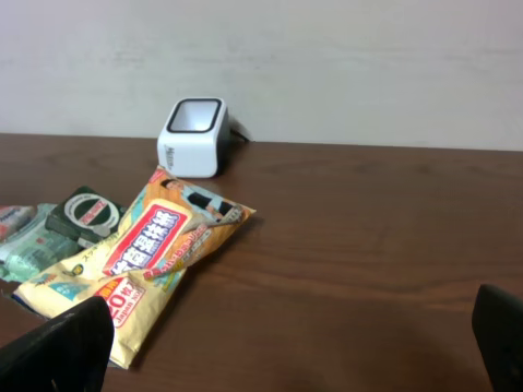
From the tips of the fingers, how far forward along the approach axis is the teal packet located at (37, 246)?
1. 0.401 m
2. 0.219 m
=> 2
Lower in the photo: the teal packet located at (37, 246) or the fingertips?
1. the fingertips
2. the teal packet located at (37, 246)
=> 1
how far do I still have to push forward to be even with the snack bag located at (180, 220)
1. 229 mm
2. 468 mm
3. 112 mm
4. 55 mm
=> 1
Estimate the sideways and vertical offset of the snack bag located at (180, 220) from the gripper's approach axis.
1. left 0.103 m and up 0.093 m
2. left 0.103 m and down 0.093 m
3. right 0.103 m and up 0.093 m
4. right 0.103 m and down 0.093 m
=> 2
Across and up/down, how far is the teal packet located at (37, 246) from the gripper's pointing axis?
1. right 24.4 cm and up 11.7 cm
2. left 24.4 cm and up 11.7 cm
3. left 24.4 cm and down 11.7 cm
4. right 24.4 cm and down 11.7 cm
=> 3
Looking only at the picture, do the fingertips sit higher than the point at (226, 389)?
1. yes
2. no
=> 1
